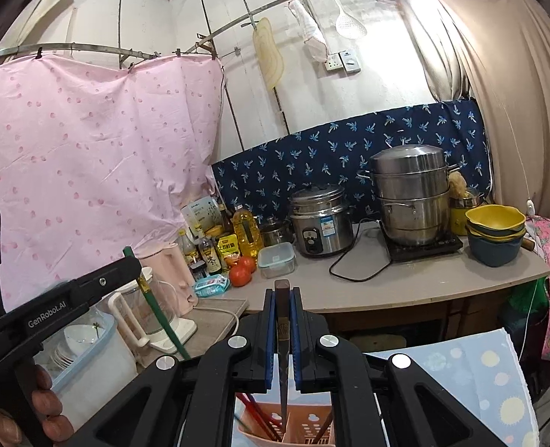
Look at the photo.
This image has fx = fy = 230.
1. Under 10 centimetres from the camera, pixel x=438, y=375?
no
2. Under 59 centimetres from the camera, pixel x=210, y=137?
no
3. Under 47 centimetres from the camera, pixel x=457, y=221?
no
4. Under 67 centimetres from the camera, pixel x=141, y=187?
no
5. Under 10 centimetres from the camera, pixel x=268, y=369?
yes
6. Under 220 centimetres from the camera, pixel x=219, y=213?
yes
